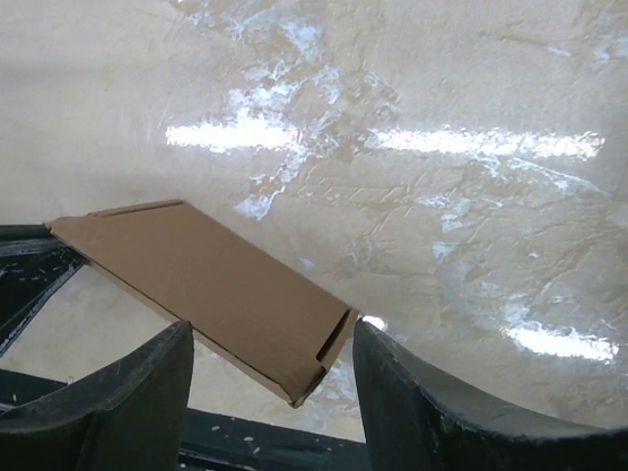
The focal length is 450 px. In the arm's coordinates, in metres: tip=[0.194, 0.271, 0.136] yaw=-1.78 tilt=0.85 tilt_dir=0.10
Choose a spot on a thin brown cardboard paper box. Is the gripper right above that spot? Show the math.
Thin brown cardboard paper box: at (252, 310)
Going straight down, the gripper lands at: (340, 292)
Gap right in the picture ≈ -0.029 m
Gap up in the picture ≈ -0.003 m
Picture right, in the arm's axes = (cos(yaw), sin(yaw)) = (cos(-1.78), sin(-1.78)) = (-0.208, -0.978)
Picture up, in the arm's axes = (-sin(yaw), cos(yaw)) = (0.978, -0.208)
Move = gap right × picture right + gap up × picture up = -0.029 × (-0.208, -0.978) + (-0.003) × (0.978, -0.208) = (0.003, 0.029) m
Target = tip + move = (0.194, 0.271) + (0.003, 0.029) = (0.197, 0.300) m
Length of the move = √(0.003² + 0.029²) = 0.029 m
Lined up (within 0.02 m)? 0.029 ≥ 0.02, so no
